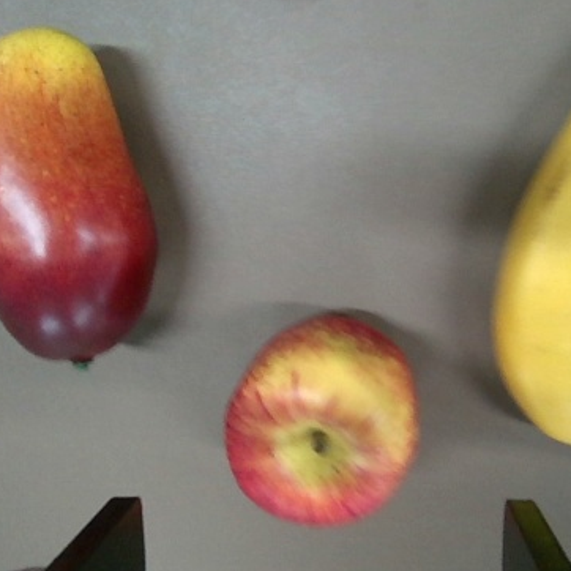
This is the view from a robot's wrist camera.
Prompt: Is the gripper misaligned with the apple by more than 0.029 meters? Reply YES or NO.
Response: NO

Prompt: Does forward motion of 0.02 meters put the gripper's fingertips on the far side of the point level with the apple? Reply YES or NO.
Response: NO

